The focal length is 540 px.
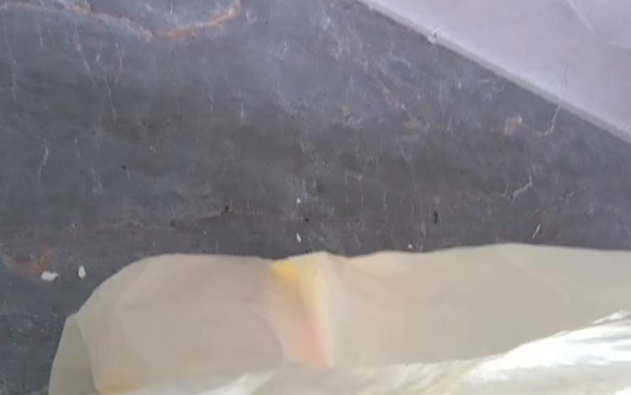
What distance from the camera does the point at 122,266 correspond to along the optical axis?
27.1 cm

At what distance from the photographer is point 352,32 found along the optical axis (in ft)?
1.444

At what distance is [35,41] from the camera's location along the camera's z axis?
30.5cm

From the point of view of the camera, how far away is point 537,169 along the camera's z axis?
489 millimetres

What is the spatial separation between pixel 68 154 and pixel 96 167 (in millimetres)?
14

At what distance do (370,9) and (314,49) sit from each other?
0.084m

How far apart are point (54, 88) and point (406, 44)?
0.283 meters

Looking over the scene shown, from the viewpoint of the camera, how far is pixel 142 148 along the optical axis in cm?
30.6

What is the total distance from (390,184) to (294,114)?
0.083 metres

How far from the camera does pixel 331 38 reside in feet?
1.393

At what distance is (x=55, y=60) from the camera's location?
305 mm

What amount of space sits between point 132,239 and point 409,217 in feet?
0.633

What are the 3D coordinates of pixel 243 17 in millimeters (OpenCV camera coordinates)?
(-49, -113, 388)

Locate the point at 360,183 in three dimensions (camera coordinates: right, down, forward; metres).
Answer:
(0.032, -0.008, 0.375)

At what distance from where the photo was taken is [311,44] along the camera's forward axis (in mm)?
411

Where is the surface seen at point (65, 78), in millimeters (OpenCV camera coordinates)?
(-135, -58, 303)

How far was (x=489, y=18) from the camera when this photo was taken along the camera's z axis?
51.5 centimetres
